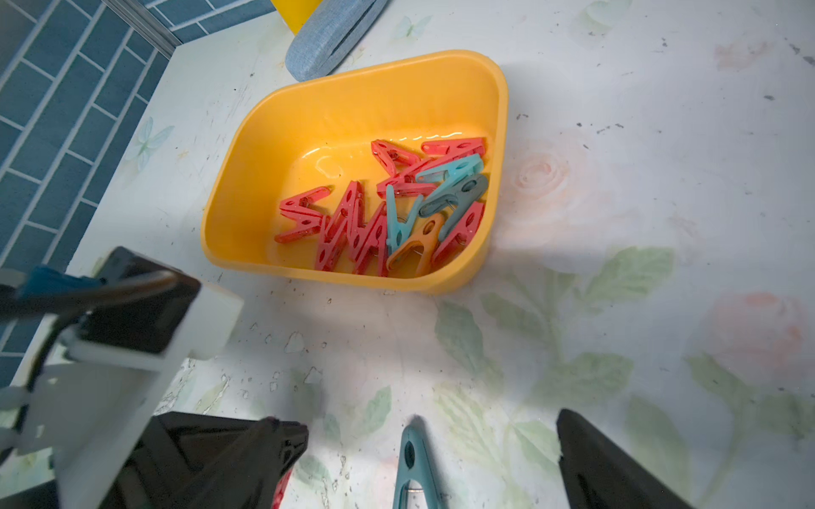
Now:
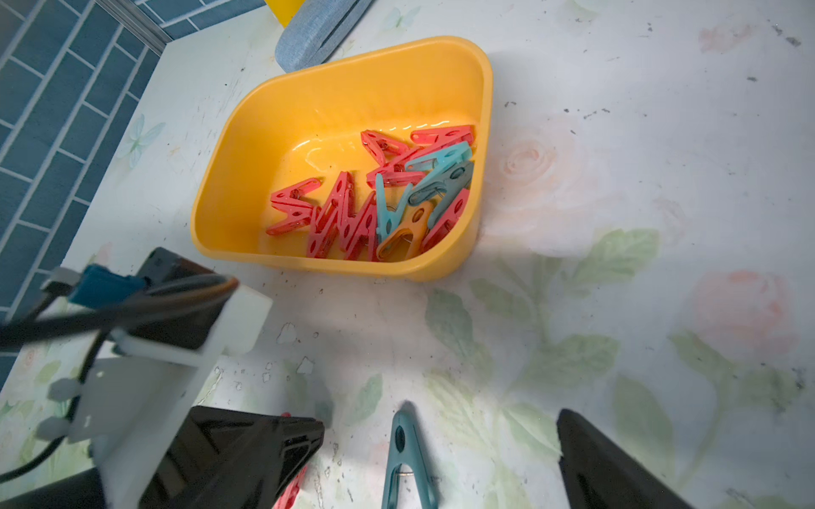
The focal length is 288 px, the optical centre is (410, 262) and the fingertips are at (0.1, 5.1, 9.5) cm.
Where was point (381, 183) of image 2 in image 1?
[392, 194]
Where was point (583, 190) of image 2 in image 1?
[596, 206]
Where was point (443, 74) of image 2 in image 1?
[456, 87]
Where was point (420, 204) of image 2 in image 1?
[431, 216]
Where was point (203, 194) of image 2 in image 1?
[214, 200]
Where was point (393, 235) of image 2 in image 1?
[404, 247]
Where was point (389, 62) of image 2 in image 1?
[402, 74]
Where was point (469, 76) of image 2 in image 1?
[482, 90]
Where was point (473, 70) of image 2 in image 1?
[486, 83]
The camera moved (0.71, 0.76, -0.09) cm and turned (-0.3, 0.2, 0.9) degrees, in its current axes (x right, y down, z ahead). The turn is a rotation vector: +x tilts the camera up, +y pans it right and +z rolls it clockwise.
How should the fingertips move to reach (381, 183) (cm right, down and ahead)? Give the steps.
Match in image 1: (392, 194)
Lens distortion: small, but non-square pixels can throw off triangulation
Depth ≈ 24.4 cm
Right of the camera ≈ -2.4 cm
Down from the camera ≈ -6.3 cm
From the fingertips = (right, down, depth) − fingertips = (-2.4, -6.3, 24.4) − (0.1, 5.1, 9.5) = (-2.5, -11.4, 14.9) cm
Between the fingers? no
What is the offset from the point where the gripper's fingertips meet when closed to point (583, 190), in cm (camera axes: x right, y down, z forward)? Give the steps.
Match in image 1: (596, 206)
Lens distortion: small, but non-square pixels can throw off triangulation
Depth ≈ 20.5 cm
Right of the camera ≈ 12.3 cm
Down from the camera ≈ -4.9 cm
From the fingertips = (right, down, depth) − fingertips = (12.3, -4.9, 20.5) − (0.1, 5.1, 9.5) = (12.2, -10.0, 11.0) cm
Between the fingers? no
